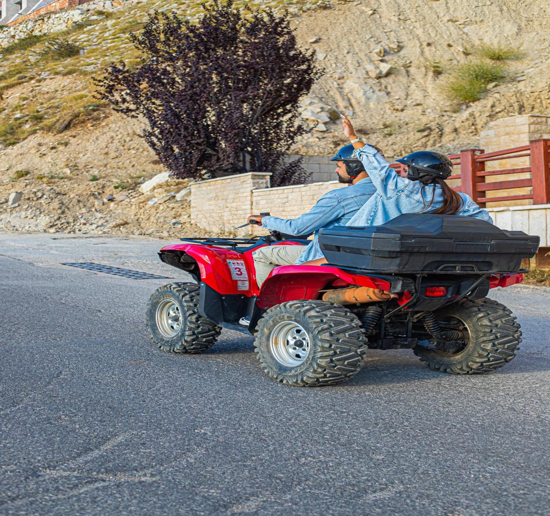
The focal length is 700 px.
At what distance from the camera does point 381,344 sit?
211 inches

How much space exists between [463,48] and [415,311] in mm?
42853

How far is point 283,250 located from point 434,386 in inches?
62.1

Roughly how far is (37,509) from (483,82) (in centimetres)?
3990

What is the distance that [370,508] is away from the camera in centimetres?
302

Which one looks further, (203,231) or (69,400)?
(203,231)

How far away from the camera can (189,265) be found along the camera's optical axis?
21.6 feet

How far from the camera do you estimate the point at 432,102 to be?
39000mm

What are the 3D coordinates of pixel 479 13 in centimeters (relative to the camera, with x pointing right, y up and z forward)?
(1389, 1661, 4725)

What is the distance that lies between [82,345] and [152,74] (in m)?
18.2

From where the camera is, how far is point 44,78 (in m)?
45.0

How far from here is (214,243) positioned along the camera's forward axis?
20.6 ft

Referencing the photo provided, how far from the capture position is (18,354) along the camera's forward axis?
6062mm

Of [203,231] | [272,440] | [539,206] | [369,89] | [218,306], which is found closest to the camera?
[272,440]

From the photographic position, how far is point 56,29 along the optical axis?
62.7m

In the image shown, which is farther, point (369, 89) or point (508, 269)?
point (369, 89)

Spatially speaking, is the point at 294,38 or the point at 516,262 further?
the point at 294,38

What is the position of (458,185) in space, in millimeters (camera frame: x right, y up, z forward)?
(4726, 1865, 17953)

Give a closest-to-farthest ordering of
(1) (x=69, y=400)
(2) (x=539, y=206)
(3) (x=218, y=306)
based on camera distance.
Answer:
(1) (x=69, y=400) < (3) (x=218, y=306) < (2) (x=539, y=206)

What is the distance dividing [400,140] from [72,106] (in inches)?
699

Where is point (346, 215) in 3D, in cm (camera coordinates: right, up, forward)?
(55, 33, 538)

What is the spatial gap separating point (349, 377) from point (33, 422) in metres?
2.21

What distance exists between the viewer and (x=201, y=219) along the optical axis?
77.4 ft
